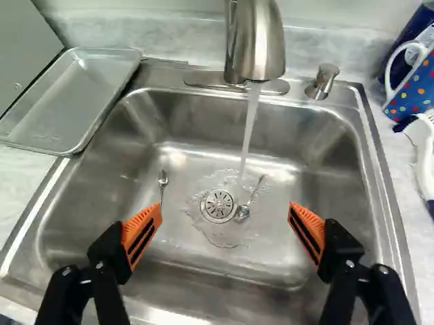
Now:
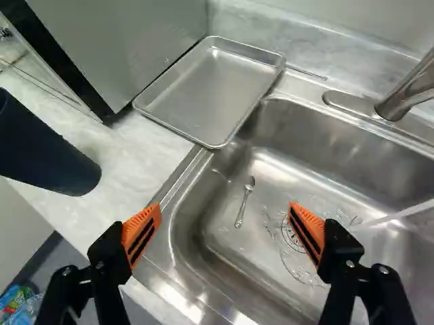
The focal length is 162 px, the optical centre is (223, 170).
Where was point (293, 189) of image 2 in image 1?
[204, 169]
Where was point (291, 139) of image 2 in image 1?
[181, 125]
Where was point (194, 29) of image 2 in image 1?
[43, 48]
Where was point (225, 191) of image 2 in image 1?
[138, 193]
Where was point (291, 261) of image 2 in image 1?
[214, 234]
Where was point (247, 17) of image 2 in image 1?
[94, 23]
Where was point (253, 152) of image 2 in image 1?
[157, 148]
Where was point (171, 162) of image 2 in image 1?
[35, 182]
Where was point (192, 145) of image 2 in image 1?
[55, 158]
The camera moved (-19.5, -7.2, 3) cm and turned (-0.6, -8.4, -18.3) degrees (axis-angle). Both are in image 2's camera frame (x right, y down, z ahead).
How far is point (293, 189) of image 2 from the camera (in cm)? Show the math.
Match in image 1: (204, 169)
Lens distortion: small
With the camera's turn undone = (204, 169) rotated by (0.6, 8.4, 18.3) degrees = (229, 165)
Shift in x = 229 − 293 = -64 px
Pixels from centre = 229 − 223 = 6 px
Depth = (focal length × move right − pixels from centre × move ahead) / shift = (162 × (-19.5) − 6 × 3) / (-64) = (-3159 − 18) / (-64) = -3177 / (-64) = 49.6 cm
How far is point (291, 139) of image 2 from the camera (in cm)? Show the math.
Match in image 1: (181, 125)
Lens distortion: small
With the camera's turn undone = (181, 125) rotated by (0.6, 8.4, 18.3) degrees = (221, 117)
Shift in x = 221 − 291 = -70 px
Pixels from centre = 221 − 223 = -2 px
Depth = (focal length × move right − pixels from centre × move ahead) / shift = (162 × (-19.5) − (-2) × 3) / (-70) = (-3159 − (-6)) / (-70) = -3153 / (-70) = 45.0 cm
